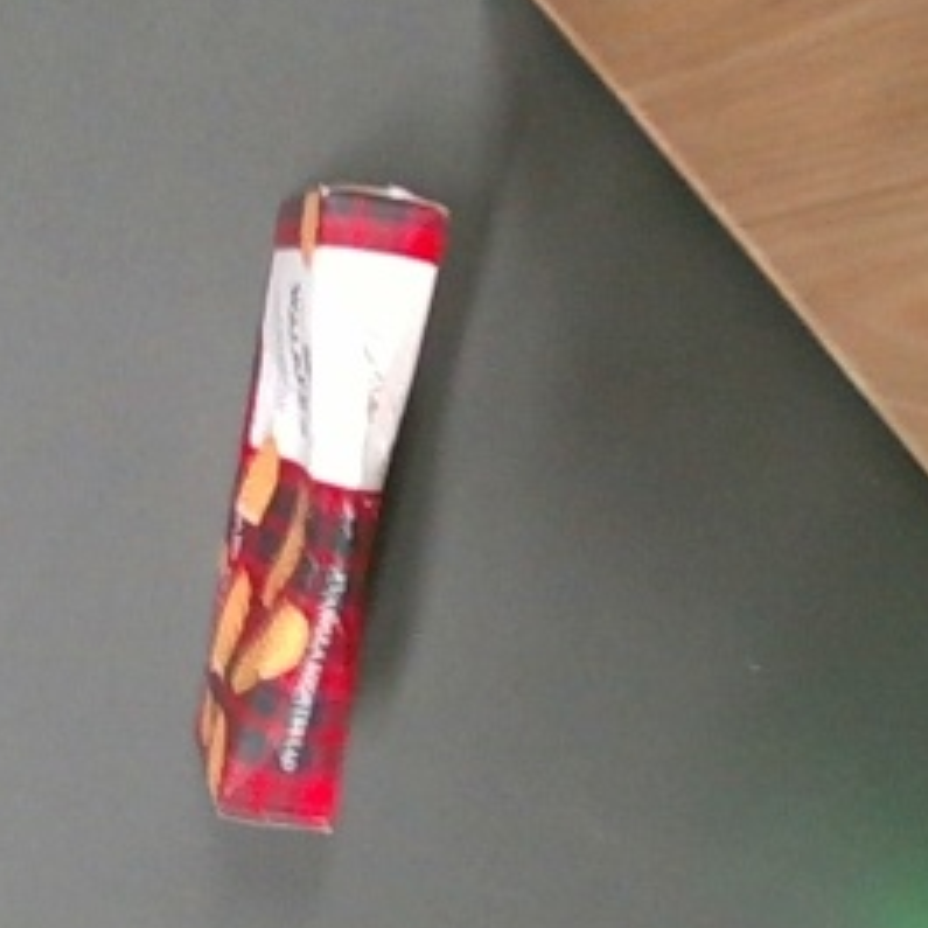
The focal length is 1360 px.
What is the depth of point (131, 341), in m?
0.525
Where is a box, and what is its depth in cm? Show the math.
Pixel: (320, 509)
Edges: (250, 819), (371, 186)
Size in pixels = √((371 - 250)² + (819 - 186)²) = 644 px
Real size ≈ 21.2 cm
Distance = focal length × real size / size in pixels = 1360 × 21.2 / 644 = 44.8 cm
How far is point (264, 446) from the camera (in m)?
0.492
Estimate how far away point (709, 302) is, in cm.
55.0
